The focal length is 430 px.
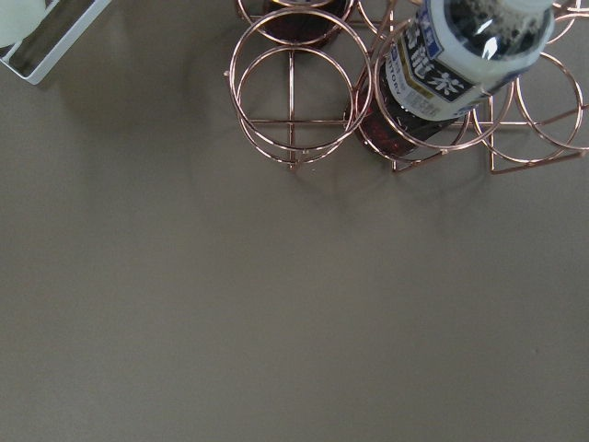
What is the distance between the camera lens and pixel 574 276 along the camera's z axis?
1.257ft

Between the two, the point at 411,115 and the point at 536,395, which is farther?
the point at 536,395

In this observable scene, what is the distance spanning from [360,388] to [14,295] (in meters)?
0.301

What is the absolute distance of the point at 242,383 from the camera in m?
0.364

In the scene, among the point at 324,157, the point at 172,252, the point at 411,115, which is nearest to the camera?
the point at 411,115

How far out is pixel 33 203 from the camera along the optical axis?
13.92 inches

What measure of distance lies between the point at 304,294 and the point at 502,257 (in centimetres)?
17.8

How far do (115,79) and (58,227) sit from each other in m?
0.132

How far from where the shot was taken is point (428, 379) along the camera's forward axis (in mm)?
374

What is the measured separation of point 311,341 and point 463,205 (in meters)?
0.178

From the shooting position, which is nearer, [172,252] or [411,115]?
[411,115]

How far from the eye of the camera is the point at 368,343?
37.1cm

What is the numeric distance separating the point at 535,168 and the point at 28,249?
44.1 centimetres

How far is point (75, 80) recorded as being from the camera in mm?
356

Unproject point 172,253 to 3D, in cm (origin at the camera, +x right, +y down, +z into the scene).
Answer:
(-10.3, 2.5, 36.1)

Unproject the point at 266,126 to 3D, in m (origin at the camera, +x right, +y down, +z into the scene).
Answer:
(-0.024, -0.083, 0.366)

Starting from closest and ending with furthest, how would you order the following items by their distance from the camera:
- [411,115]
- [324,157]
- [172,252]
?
[411,115], [324,157], [172,252]

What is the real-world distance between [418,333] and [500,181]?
15.3 cm

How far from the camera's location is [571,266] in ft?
1.257

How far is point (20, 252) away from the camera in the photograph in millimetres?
353

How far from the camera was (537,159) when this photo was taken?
38.1 centimetres

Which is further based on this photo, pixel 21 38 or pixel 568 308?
pixel 568 308

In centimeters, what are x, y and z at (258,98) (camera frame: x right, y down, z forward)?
(-3.1, -10.7, 36.6)
